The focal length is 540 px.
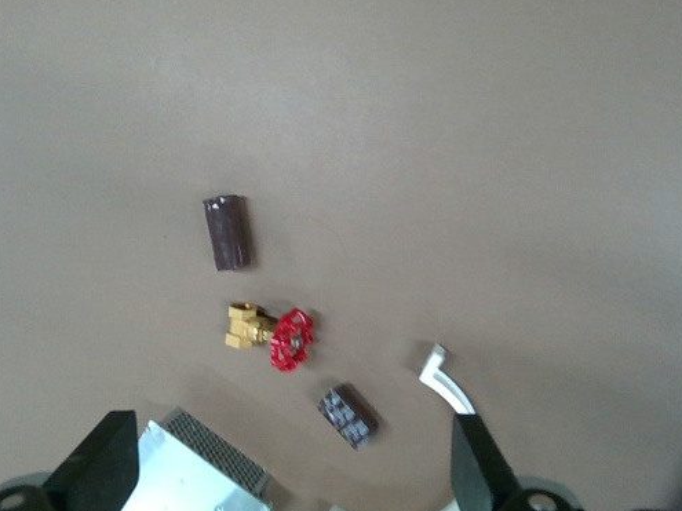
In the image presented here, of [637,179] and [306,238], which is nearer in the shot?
[637,179]

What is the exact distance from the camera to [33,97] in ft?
1.593

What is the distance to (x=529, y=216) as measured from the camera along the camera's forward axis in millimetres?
410

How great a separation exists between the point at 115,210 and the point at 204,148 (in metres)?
0.107

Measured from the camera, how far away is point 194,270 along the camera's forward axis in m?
0.476

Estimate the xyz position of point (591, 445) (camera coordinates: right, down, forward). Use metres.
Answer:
(0.196, 0.149, 0.425)

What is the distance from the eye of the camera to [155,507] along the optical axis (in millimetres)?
474

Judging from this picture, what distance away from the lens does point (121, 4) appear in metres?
0.455

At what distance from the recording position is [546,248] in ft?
1.349

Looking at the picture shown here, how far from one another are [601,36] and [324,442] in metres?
0.391

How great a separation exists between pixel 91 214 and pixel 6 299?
135 mm

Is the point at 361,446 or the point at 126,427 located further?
the point at 361,446

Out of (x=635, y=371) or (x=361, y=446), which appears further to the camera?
(x=361, y=446)

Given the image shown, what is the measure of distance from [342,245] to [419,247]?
6.3 cm

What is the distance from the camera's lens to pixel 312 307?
0.458 metres

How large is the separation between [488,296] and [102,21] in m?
0.408

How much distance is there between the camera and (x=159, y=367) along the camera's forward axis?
0.497 metres

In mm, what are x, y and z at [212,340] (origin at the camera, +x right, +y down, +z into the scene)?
(-116, 77, 482)

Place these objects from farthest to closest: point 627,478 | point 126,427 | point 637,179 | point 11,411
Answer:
1. point 11,411
2. point 627,478
3. point 637,179
4. point 126,427

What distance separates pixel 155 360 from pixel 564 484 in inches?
14.48

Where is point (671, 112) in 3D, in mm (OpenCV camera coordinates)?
(235, -102, 380)

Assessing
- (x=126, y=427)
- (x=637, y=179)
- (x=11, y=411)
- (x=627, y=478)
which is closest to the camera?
(x=126, y=427)

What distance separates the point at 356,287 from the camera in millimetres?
447
